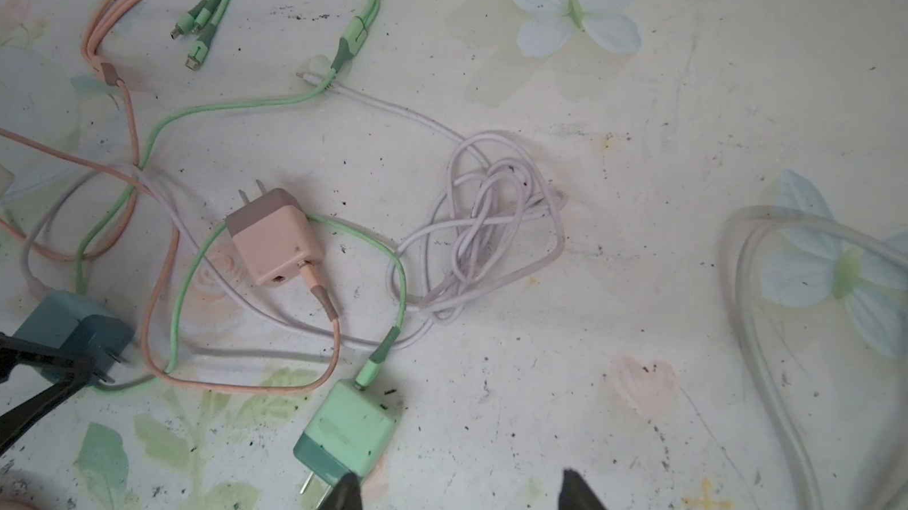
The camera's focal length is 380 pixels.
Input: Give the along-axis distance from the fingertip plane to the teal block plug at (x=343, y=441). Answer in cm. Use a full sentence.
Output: The approach-axis offset between the TCP and the teal block plug at (x=343, y=441) is 8.6 cm.
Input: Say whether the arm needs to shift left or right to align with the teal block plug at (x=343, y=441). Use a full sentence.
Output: Measured against the claw, the teal block plug at (x=343, y=441) lies left.
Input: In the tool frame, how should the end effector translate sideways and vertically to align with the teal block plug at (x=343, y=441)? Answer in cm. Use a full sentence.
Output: The sideways and vertical offset from the gripper's axis to the teal block plug at (x=343, y=441) is 6.1 cm to the left and 8.1 cm down.
